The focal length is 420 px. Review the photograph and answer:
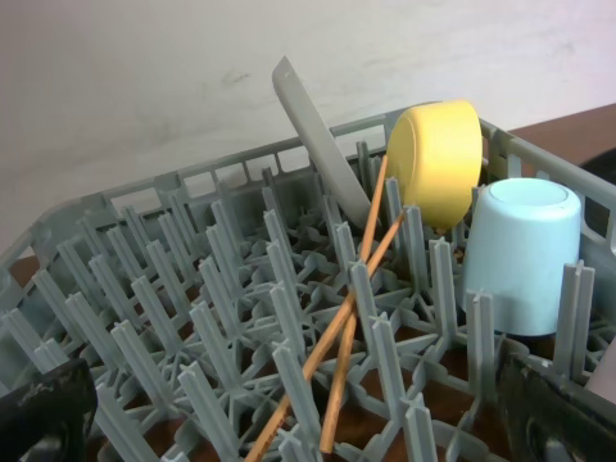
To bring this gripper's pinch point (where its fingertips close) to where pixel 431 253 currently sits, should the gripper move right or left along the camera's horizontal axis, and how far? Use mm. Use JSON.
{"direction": "right", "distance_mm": 83}

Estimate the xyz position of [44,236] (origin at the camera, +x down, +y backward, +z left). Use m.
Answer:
(0.007, -0.463, 0.298)

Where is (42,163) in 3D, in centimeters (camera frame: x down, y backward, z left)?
(-9.6, -58.5, 37.9)

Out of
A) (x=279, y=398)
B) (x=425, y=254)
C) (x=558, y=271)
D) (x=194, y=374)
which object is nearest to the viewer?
(x=194, y=374)

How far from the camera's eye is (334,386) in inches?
9.76

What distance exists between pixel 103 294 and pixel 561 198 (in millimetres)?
430

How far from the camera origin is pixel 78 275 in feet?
1.57

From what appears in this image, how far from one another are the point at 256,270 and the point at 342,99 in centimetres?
28.8

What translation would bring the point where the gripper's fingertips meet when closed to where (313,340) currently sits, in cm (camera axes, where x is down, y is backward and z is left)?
(5.2, -23.0, -0.7)

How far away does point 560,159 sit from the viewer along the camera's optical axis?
300mm

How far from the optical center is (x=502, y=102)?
1.985 feet

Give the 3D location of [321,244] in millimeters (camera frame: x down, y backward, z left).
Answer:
(14, -444, -14)

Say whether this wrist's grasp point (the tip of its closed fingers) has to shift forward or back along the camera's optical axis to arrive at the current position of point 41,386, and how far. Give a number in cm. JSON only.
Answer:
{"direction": "back", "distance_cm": 1.9}

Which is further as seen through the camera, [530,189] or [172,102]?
[172,102]

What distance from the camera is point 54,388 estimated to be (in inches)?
3.13

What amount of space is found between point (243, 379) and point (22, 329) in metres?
0.21

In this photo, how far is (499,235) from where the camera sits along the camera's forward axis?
10.26 inches

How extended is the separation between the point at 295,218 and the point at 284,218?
1.5 cm

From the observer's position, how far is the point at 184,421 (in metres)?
0.28

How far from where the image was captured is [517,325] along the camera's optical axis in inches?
10.71

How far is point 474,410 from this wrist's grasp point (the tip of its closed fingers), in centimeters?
18.8

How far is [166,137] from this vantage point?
584 millimetres

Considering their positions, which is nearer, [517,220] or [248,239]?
[517,220]

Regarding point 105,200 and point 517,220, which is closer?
point 517,220

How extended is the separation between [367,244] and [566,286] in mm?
120

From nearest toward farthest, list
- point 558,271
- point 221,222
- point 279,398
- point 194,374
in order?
point 194,374, point 558,271, point 279,398, point 221,222

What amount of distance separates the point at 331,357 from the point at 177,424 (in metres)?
0.12
